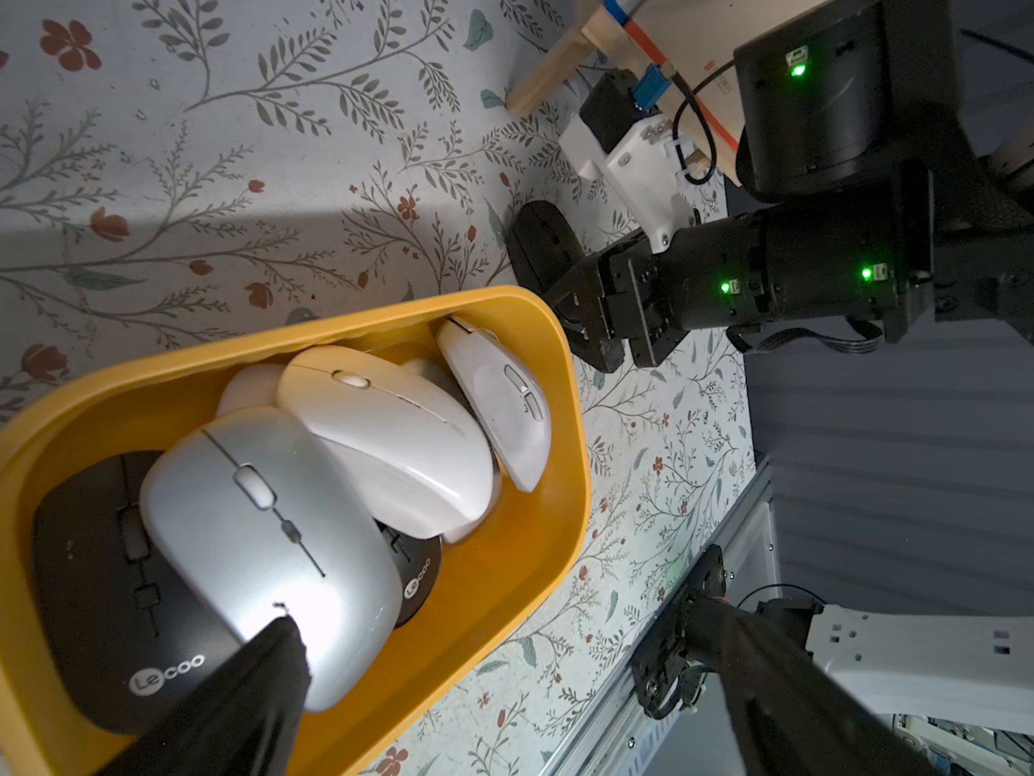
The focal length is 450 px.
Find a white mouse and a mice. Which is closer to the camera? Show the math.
White mouse: at (406, 442), depth ≈ 18.3 cm
Mice: at (261, 525), depth ≈ 14.5 cm
Compare the depths: 14.5 < 18.3
Closer to the camera: mice
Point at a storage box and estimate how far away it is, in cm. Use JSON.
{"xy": [503, 558], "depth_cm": 27.5}
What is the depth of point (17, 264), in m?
0.155
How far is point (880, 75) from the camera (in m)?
0.161
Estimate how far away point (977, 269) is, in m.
0.164
